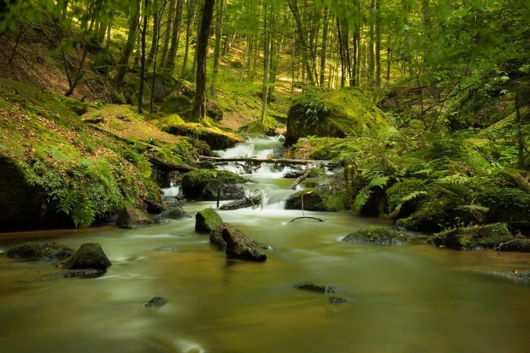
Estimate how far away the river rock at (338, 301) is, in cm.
388.9
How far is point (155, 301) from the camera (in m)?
3.811
